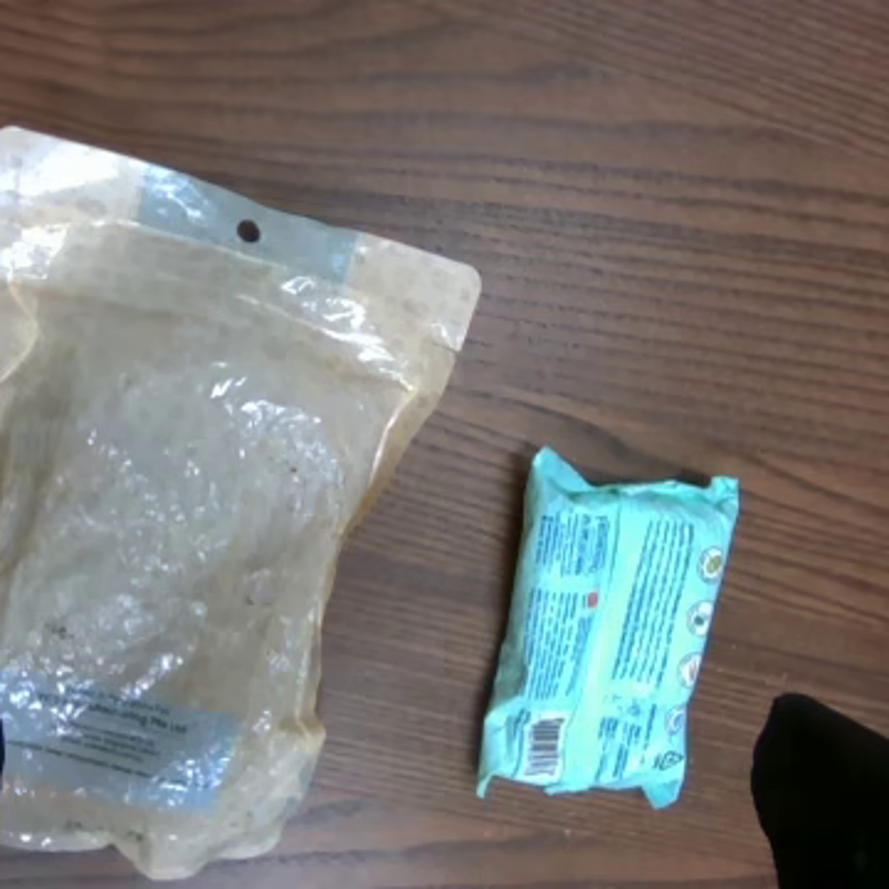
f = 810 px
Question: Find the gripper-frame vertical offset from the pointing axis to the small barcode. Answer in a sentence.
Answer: Offset is 155 mm down.

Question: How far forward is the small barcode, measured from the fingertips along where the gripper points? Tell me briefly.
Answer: Around 139 mm to go.

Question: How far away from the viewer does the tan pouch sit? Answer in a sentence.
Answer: It's 250 mm away.

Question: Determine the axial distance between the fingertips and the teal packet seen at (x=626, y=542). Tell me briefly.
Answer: Approx. 163 mm.

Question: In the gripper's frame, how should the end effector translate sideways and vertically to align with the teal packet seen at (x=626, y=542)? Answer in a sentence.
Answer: Go 89 mm right and 79 mm down.

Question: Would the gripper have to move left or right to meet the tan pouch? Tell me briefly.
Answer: Left, no doubt.

